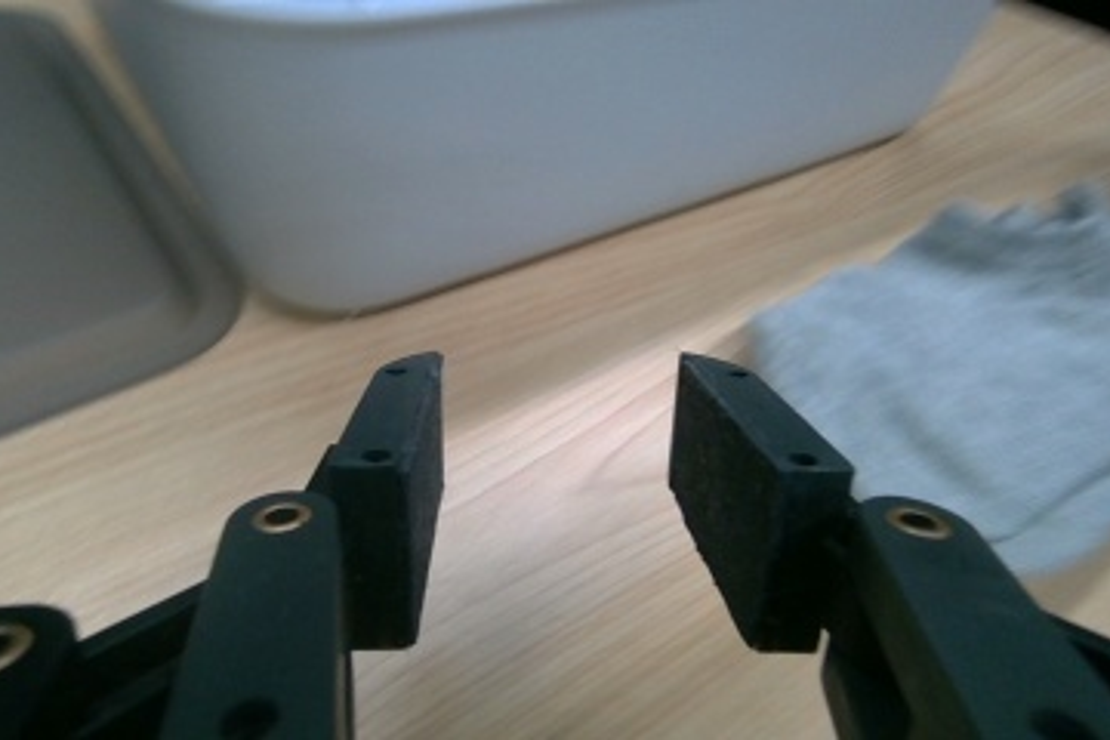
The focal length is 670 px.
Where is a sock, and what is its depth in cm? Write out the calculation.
Location: (985, 383)
Endpoints: (913, 237), (1089, 553)
Size in pixels = sqrt((1089 - 913)**2 + (553 - 237)**2) = 362 px
Real size ~ 9.6 cm
Distance from the camera = focal length * real size / size in pixels = 670 * 9.6 / 362 = 17.8 cm
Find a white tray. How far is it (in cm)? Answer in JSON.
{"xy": [538, 140], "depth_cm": 16.5}
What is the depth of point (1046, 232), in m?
0.193
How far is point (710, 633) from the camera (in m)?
0.131
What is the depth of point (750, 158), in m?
0.226
